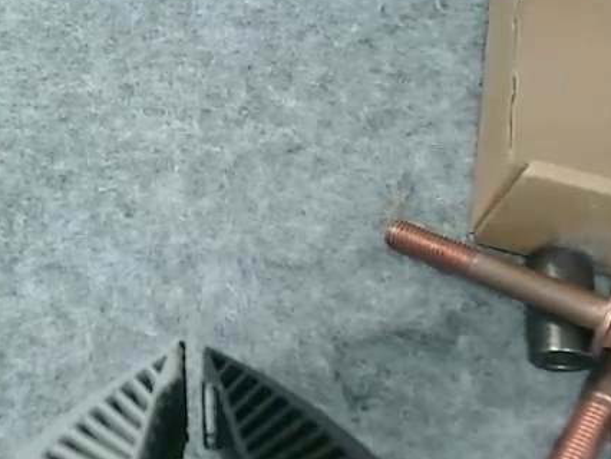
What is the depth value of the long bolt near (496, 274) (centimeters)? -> 19.6 cm
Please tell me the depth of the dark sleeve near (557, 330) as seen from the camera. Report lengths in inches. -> 7.6 in
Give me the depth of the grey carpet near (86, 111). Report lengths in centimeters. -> 22.0 cm
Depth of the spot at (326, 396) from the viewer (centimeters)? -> 18.8 cm
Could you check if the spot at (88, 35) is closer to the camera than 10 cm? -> no
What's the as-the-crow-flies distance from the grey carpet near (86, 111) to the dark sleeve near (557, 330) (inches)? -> 6.5 in
